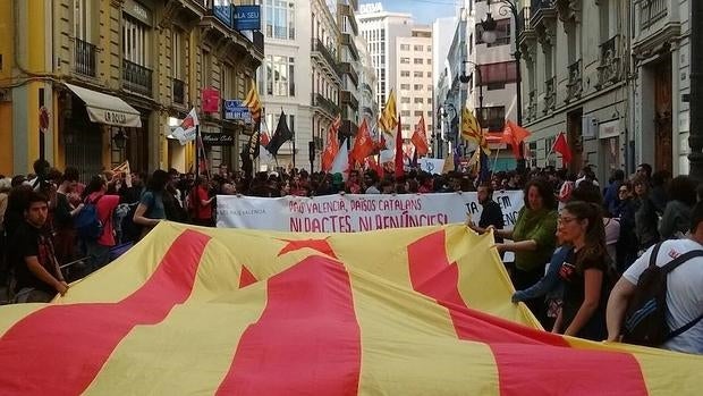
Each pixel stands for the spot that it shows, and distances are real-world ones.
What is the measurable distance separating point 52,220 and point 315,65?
59315 mm

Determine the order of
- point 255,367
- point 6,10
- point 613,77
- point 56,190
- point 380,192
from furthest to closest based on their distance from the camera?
point 613,77
point 6,10
point 380,192
point 56,190
point 255,367

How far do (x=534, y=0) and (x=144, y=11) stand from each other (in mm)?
18288

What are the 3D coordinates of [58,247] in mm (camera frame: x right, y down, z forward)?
(-3439, 585, 10211)

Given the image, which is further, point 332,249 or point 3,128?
point 3,128

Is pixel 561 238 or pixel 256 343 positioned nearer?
pixel 256 343

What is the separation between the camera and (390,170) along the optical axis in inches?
1155

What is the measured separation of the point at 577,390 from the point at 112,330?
2442mm

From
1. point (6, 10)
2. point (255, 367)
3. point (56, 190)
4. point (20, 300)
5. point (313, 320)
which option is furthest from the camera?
point (6, 10)

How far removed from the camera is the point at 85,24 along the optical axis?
902 inches

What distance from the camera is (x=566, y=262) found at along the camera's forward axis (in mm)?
5383

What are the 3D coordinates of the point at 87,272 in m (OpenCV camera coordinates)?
(-3.33, 0.95, 11.00)

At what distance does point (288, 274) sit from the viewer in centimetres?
573

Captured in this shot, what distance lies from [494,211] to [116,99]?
15.8m

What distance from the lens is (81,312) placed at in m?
4.94

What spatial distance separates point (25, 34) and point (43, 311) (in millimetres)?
16807

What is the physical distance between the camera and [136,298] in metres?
6.31

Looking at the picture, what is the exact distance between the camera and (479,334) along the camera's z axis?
479 cm

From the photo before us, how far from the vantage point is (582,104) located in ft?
94.2

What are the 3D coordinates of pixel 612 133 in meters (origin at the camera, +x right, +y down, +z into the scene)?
(7.38, -1.83, 24.58)

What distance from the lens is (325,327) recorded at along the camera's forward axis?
4.50 metres

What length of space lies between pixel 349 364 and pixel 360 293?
145 centimetres

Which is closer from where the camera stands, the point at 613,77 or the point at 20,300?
the point at 20,300
